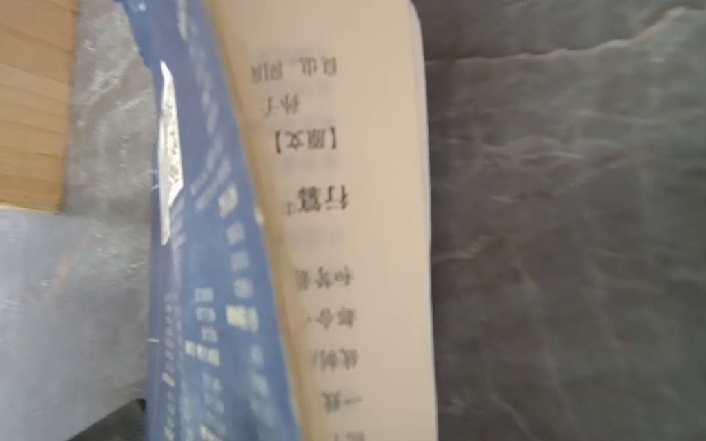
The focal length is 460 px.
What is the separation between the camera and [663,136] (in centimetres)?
8.3

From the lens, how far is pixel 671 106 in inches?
3.25

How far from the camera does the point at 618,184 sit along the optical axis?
3.37 inches

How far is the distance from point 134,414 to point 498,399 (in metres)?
0.12

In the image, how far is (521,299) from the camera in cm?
9.3

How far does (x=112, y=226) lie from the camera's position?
19.5cm

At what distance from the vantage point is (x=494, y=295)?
96 mm

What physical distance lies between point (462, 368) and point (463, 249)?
23 mm

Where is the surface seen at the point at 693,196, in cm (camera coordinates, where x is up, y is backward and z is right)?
(0.3, -7.9, 5.3)

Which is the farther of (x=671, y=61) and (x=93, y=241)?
(x=93, y=241)

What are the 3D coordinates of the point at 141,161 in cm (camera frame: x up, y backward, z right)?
(2.3, -18.5, -8.8)

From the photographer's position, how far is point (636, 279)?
83mm

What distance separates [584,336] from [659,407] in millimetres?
14

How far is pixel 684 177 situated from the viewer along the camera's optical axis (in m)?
0.08

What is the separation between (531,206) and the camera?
94mm

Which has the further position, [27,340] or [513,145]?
[27,340]

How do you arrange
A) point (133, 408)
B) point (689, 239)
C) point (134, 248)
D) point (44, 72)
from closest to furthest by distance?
point (689, 239) → point (133, 408) → point (134, 248) → point (44, 72)

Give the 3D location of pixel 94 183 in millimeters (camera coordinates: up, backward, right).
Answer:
(16, -210, -123)

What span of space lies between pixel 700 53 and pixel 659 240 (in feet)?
0.10

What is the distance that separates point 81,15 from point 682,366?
286 mm

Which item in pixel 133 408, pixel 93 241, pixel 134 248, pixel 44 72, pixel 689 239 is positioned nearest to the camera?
pixel 689 239

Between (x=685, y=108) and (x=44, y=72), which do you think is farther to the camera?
(x=44, y=72)
